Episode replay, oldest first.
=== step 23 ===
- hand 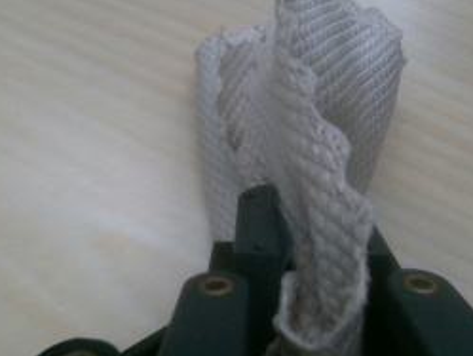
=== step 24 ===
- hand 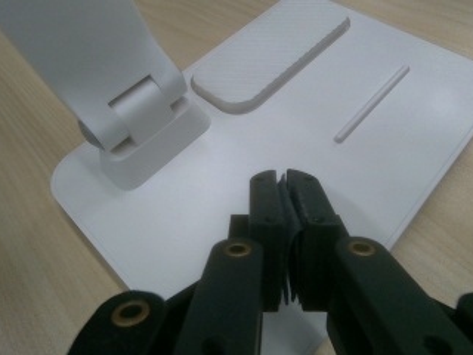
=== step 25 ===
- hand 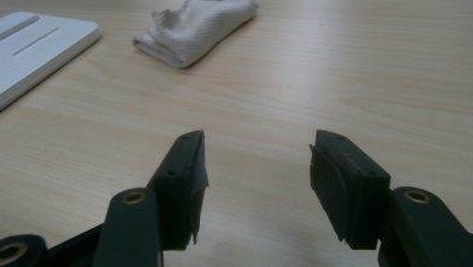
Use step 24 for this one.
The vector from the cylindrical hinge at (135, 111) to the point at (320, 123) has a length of 3 in.
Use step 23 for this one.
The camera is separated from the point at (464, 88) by 6 in.
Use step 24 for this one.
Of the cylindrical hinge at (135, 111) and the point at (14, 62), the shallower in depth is the cylindrical hinge at (135, 111).
